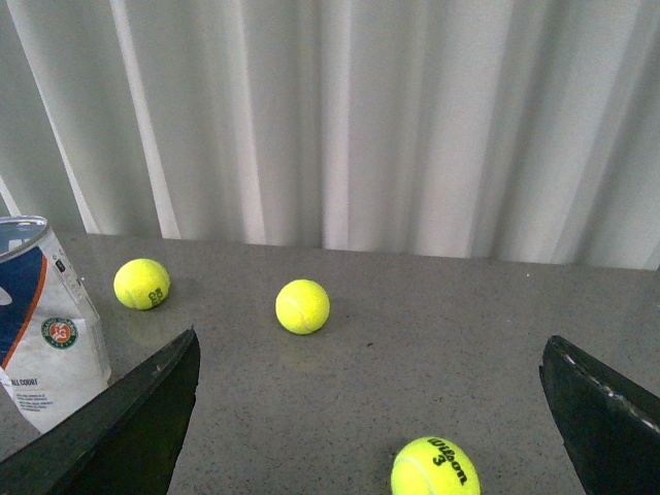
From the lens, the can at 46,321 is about 31 cm away.
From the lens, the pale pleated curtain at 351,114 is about 58 cm away.
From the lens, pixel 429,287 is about 62 cm away.
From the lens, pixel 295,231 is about 74 cm away.
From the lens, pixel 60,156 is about 68 cm away.
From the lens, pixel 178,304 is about 58 cm away.
